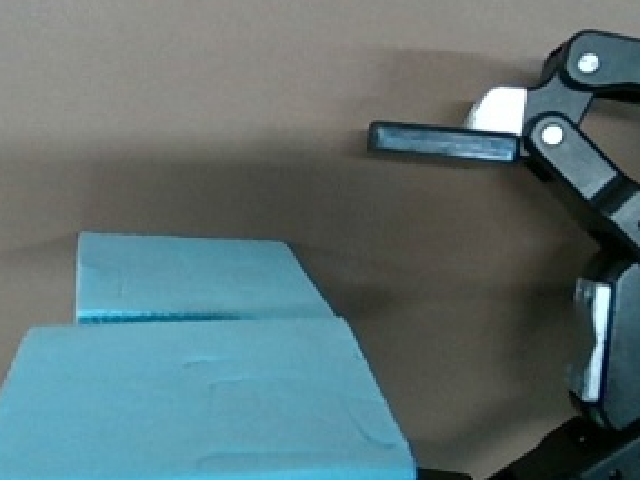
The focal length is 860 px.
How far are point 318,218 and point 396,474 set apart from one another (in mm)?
142

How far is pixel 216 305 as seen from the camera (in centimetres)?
18.9

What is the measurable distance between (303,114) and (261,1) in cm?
3.3

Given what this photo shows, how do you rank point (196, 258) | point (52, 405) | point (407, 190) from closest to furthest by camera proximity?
1. point (52, 405)
2. point (196, 258)
3. point (407, 190)

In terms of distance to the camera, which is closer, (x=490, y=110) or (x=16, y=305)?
(x=490, y=110)

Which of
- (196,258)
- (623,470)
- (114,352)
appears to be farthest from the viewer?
(196,258)

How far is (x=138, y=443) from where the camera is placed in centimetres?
12.2

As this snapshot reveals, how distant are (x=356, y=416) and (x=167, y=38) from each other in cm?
13.3

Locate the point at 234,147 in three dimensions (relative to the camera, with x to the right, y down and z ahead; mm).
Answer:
(-24, -26, 241)

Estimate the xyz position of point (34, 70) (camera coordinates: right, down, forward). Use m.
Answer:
(-0.075, -0.045, 0.220)

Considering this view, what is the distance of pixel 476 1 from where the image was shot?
247 mm

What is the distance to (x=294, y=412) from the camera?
0.435ft

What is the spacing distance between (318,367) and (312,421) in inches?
0.81

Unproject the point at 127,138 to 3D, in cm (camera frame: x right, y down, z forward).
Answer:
(-5.3, -2.8, 23.2)

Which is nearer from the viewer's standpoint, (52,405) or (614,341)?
(52,405)

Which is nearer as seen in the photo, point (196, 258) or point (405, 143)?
point (405, 143)

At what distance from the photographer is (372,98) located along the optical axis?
9.72 inches

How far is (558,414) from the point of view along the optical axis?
0.969 ft

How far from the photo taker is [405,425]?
281mm

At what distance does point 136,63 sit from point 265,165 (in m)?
0.046

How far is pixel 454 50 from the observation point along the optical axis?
24.9 cm

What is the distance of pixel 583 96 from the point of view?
0.654ft

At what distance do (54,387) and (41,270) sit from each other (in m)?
0.105
